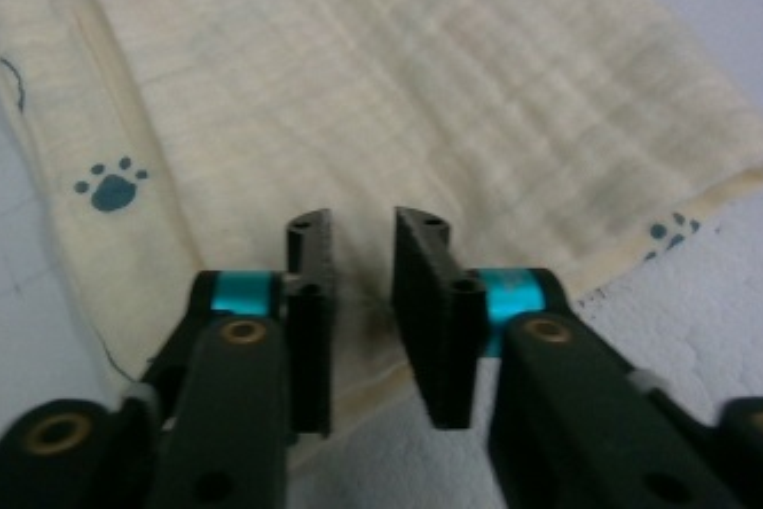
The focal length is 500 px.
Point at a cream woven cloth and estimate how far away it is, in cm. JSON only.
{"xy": [234, 92], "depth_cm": 13.6}
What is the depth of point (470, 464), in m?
0.10
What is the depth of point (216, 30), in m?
0.14
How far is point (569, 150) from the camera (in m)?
0.12
